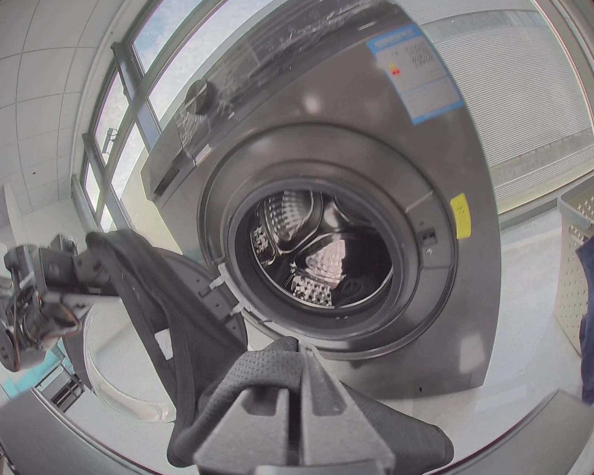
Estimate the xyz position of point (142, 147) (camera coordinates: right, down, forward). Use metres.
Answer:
(-1.441, -0.859, 1.380)

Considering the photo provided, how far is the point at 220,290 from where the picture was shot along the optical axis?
0.381 m

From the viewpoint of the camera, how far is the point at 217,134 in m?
0.255

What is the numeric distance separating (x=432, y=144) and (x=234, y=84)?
25.6 centimetres

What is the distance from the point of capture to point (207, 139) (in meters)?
0.263

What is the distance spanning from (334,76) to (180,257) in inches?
15.80

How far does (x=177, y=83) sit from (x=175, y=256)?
5.113ft

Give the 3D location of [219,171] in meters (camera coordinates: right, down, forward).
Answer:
(-0.126, -0.110, 0.292)

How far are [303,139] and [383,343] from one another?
1.220ft

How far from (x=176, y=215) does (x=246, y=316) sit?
11.30 inches

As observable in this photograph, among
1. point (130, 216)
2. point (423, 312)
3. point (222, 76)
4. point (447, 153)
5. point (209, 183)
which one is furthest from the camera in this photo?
point (130, 216)

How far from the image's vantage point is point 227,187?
0.305 metres

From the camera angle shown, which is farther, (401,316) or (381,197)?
(401,316)

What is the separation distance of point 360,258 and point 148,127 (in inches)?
71.61

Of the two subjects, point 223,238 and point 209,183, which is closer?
point 209,183

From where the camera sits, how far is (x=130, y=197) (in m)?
1.787

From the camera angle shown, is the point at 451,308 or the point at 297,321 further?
the point at 297,321

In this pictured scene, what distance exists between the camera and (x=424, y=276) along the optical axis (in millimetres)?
239

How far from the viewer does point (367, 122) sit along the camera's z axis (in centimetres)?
18.6

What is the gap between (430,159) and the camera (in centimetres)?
17.6

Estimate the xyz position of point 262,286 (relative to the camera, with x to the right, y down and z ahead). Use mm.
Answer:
(-80, 115, 433)

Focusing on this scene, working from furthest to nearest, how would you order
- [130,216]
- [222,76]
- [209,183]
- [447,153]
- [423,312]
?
[130,216] > [209,183] > [423,312] > [222,76] > [447,153]

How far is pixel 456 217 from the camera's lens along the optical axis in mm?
187
